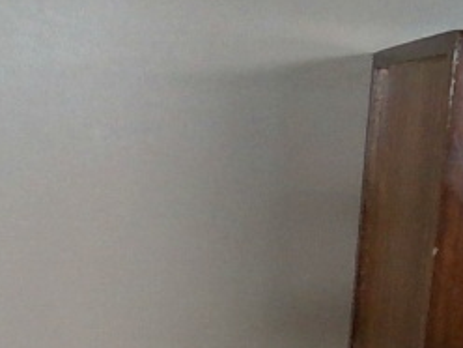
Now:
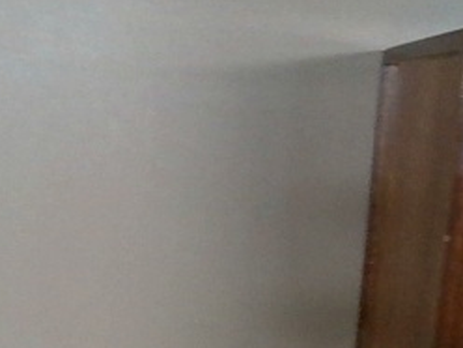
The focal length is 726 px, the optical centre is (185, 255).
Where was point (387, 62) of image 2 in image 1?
[377, 66]
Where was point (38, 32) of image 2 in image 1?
[18, 38]
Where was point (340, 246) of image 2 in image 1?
[332, 255]
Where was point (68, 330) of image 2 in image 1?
[52, 343]
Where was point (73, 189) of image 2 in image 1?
[56, 199]
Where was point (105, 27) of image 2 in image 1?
[87, 32]
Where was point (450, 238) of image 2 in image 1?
[439, 251]
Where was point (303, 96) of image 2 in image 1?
[291, 101]
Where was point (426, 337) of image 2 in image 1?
out of view
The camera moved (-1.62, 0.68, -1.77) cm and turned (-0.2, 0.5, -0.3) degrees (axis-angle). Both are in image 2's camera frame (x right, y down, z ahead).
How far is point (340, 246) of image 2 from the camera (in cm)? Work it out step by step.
Match in image 1: (332, 255)
Lens distortion: small
Without the rotation = (332, 255) rotated by (0.2, -0.5, 0.3) degrees = (325, 253)
Shift in x = 325 - 340 = -15 px
Pixels from centre = 325 - 185 = 140 px
Depth = (focal length * move right - pixels from centre * move ahead) / shift = (726 * (-1.62) - 140 * (-1.77)) / (-15) = (-1176.12 - (-247.8)) / (-15) = -928.32 / (-15) = 61.9 cm
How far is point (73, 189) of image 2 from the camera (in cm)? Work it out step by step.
Match in image 1: (56, 199)
Lens distortion: small
Without the rotation = (56, 199) rotated by (0.2, -0.5, 0.3) degrees = (50, 196)
Shift in x = 50 - 73 = -23 px
Pixels from centre = 50 - 185 = -135 px
Depth = (focal length * move right - pixels from centre * move ahead) / shift = (726 * (-1.62) - (-135) * (-1.77)) / (-23) = (-1176.12 - 238.95) / (-23) = -1415.07 / (-23) = 61.5 cm
